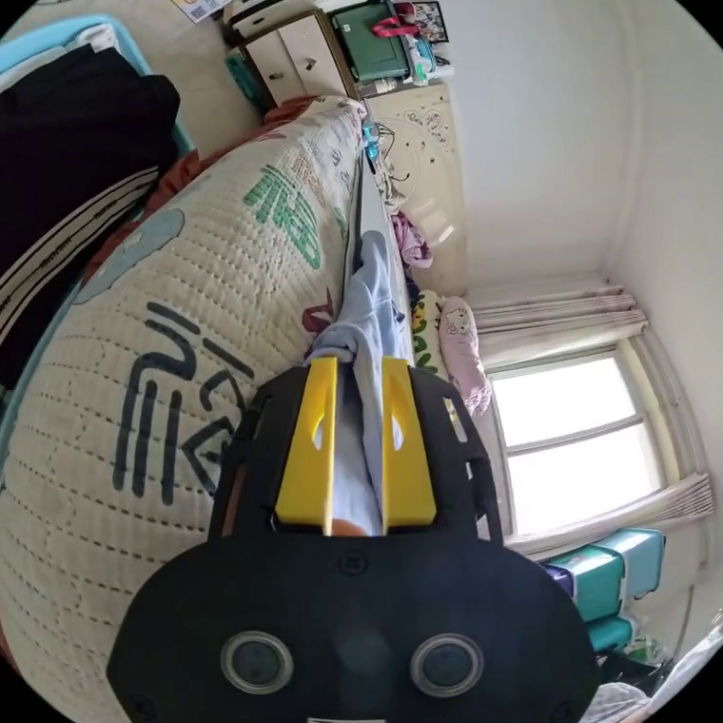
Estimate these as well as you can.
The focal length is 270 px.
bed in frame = 1
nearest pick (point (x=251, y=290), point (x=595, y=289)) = point (x=251, y=290)
